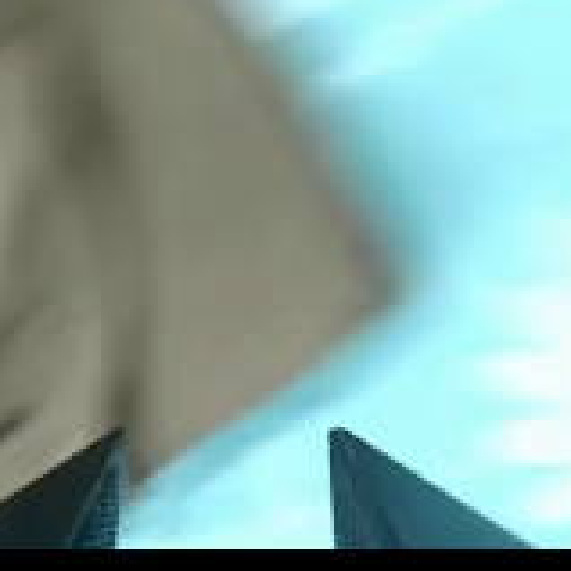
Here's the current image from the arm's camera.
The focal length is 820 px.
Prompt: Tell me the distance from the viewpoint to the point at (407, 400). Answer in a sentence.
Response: Looking through the camera, the point at (407, 400) is about 0.251 m away.

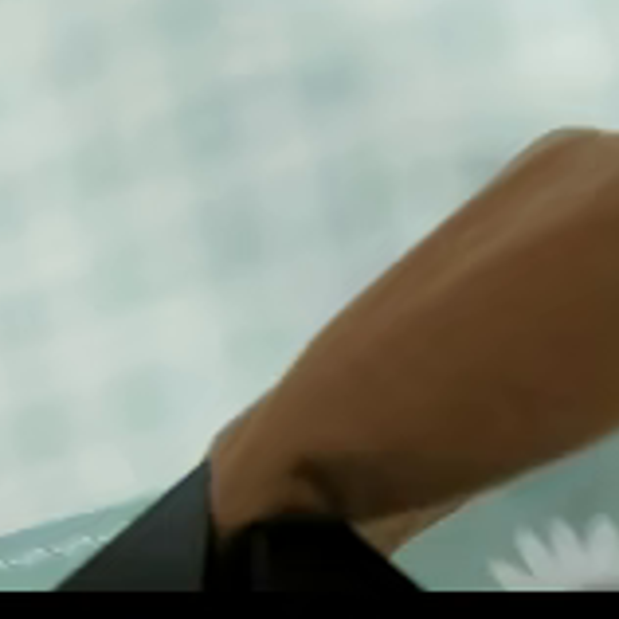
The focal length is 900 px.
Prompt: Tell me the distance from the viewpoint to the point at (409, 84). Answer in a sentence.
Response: Looking through the camera, the point at (409, 84) is about 0.525 m away.

